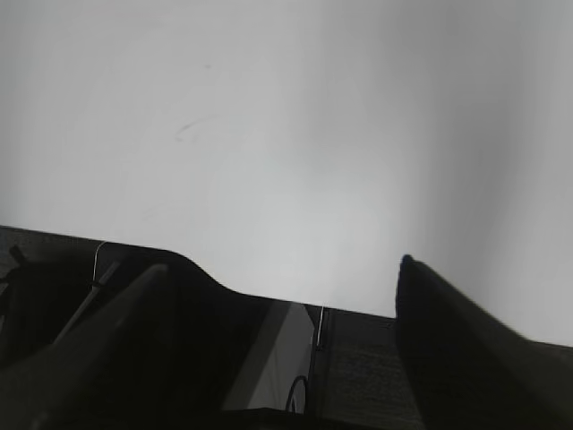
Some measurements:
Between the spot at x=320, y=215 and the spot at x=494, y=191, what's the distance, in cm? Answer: Approximately 11.7 cm
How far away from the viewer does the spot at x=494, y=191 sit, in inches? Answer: Approximately 11.5 in
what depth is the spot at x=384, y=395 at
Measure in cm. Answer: Approximately 112.2 cm
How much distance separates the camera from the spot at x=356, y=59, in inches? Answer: Approximately 11.7 in
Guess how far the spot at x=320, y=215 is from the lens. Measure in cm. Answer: Approximately 31.2 cm
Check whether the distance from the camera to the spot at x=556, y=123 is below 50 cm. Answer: Yes
